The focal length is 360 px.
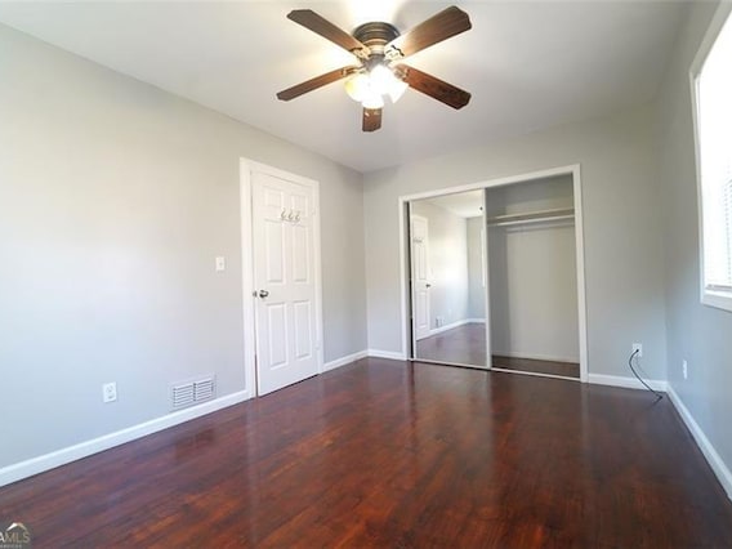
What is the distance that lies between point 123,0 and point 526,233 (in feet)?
14.1

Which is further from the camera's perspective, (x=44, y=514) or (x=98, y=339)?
(x=98, y=339)

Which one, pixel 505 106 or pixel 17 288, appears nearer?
pixel 17 288

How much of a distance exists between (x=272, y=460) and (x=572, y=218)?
12.8 feet

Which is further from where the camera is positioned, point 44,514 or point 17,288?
point 17,288

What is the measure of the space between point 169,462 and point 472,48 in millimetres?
3213

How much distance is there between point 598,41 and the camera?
2.32 m

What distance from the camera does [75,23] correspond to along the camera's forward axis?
205 centimetres

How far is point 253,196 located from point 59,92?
4.96ft

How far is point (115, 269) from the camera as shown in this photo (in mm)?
2470

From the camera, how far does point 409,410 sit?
2926 mm

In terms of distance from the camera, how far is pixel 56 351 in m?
2.19

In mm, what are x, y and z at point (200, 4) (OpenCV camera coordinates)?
(-882, -1438, 1920)

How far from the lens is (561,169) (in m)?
3.63

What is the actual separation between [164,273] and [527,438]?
2.83 meters

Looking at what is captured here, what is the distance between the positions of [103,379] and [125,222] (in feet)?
3.53

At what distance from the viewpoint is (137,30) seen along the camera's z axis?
2.11 m

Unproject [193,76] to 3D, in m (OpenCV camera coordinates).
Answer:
(-1.24, -1.43, 2.60)

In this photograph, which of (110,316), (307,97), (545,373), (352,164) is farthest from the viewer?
(352,164)

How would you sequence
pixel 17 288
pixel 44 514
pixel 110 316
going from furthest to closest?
1. pixel 110 316
2. pixel 17 288
3. pixel 44 514

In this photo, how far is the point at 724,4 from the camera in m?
1.54

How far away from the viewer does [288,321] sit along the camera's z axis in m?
3.77

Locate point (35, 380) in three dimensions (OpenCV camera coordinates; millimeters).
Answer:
(-1935, 622, 2103)
